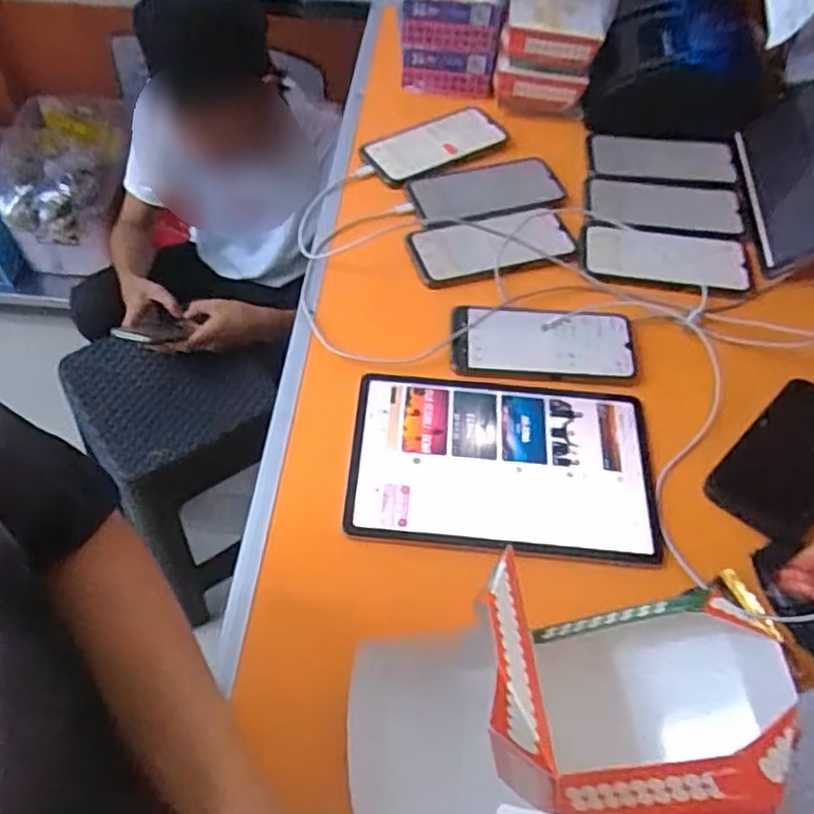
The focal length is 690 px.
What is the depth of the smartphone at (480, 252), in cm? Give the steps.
Edge pixels: (413, 261), (567, 231)
Real size across the view ~ 16.6 cm
Size in the image = sqrt((567 - 413)**2 + (261 - 231)**2) = 157 px
Depth = focal length * real size / size in the image = 690 * 16.6 / 157 = 73.0 cm
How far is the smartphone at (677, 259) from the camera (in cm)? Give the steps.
Edge pixels: (581, 251), (751, 272)
Real size across the view ~ 17.5 cm
Size in the image = sqrt((751 - 581)**2 + (272 - 251)**2) = 171 px
Depth = focal length * real size / size in the image = 690 * 17.5 / 171 = 70.6 cm
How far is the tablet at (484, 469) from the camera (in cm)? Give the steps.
Edge pixels: (349, 459), (654, 489)
Real size across the view ~ 26.0 cm
Size in the image = sqrt((654 - 349)**2 + (489 - 459)**2) = 306 px
Depth = focal length * real size / size in the image = 690 * 26.0 / 306 = 58.6 cm
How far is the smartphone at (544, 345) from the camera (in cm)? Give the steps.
Edge pixels: (450, 340), (633, 348)
Real size across the view ~ 17.3 cm
Size in the image = sqrt((633 - 450)**2 + (348 - 340)**2) = 183 px
Depth = focal length * real size / size in the image = 690 * 17.3 / 183 = 65.2 cm
